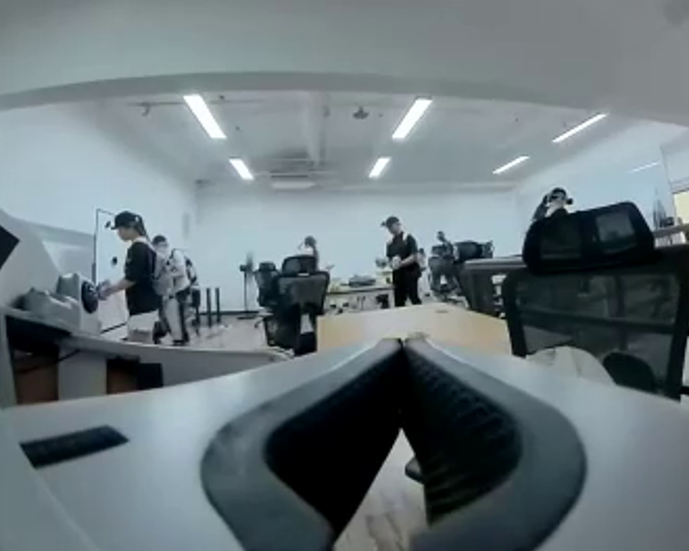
(1) If I drew a straight line from the surface at (508, 117) to the surface at (299, 55), how long would it be, in m?
Solution: 3.80
(2) distance from camera to the surface at (188, 140), in m?
Solution: 4.64
(3) As seen in the photo, which lies farther from the camera: the surface at (431, 328) or the chair @ (604, 270)? (Use "skip" if it's out of view.)
Solution: surface at (431, 328)
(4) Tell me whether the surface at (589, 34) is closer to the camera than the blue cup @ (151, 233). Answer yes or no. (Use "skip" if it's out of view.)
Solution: skip
